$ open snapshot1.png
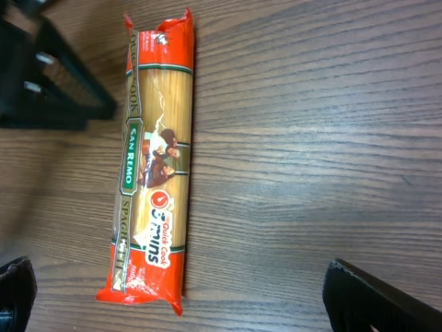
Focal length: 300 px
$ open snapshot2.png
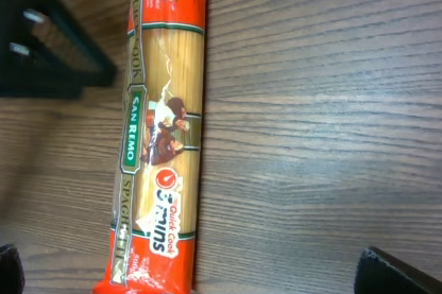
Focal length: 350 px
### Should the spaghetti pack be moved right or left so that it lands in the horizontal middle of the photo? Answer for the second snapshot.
right

